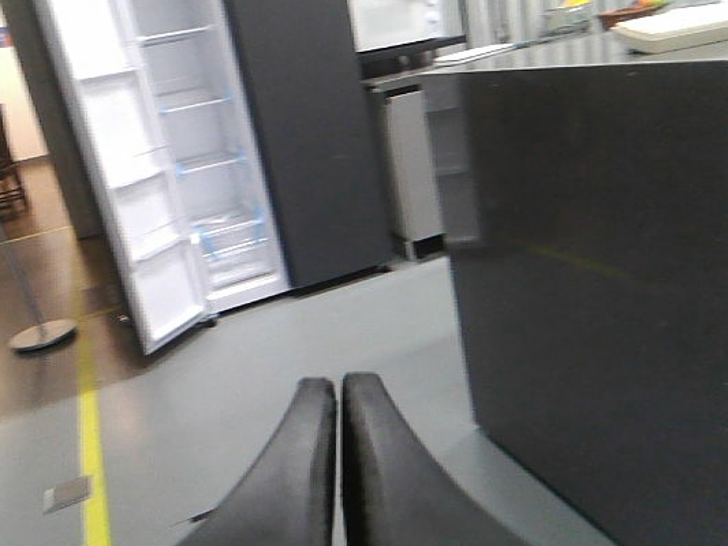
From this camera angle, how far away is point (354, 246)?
294.7cm

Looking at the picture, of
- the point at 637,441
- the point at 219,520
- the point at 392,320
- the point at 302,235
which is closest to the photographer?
the point at 219,520

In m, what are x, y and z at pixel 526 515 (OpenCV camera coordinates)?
(0.341, 0.510, 1.463)

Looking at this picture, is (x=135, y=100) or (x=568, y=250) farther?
(x=135, y=100)

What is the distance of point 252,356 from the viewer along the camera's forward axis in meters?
2.411

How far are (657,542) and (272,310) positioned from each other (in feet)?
5.980

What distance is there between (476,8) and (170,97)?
174.2 centimetres

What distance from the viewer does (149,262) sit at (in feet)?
7.993

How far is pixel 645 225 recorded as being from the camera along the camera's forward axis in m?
1.032

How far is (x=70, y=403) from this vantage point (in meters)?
2.322

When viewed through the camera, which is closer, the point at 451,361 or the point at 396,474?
the point at 396,474

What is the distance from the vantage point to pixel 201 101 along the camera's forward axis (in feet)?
9.833

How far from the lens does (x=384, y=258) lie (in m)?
3.029

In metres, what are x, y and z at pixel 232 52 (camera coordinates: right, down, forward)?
(-0.511, -0.861, 2.589)

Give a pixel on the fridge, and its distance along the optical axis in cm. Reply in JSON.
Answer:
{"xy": [209, 130], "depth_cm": 305.6}

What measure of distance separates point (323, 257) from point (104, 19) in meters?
1.247

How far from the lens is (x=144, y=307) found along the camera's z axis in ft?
7.971

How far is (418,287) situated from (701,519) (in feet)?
5.619
